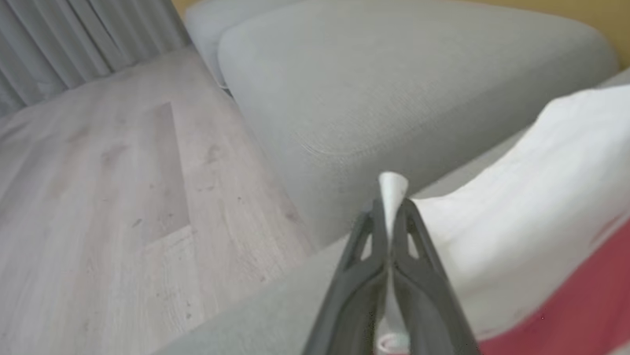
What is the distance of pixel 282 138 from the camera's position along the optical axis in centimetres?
63.9

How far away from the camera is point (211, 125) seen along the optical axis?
1665 mm

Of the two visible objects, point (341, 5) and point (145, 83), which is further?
point (145, 83)

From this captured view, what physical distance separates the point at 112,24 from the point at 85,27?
17.3cm

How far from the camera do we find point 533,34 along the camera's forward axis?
575mm

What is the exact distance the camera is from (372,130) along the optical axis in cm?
50.8

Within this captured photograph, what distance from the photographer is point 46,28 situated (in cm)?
300.3

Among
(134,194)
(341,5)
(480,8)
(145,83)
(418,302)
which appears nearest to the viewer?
(418,302)

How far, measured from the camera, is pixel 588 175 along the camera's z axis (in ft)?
0.361

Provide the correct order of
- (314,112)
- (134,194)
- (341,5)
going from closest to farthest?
(314,112), (341,5), (134,194)

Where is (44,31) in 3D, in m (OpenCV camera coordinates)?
(-1.880, -1.029, 3.001)

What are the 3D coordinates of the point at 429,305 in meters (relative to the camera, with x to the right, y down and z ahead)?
(0.021, 0.024, 0.068)

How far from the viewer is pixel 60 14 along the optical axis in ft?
9.807

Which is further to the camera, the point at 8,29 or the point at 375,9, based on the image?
the point at 8,29

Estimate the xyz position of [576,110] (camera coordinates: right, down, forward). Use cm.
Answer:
(9.6, -2.5, 12.7)

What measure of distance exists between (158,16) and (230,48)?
2358mm

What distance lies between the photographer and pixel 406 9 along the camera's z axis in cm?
86.1

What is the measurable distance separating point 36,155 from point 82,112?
0.501 meters

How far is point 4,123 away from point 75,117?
2.633 ft

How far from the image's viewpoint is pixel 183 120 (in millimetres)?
1834

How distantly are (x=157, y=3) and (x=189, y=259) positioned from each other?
2.760 metres

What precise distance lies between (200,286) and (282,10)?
0.869 m

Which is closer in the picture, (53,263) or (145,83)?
(53,263)
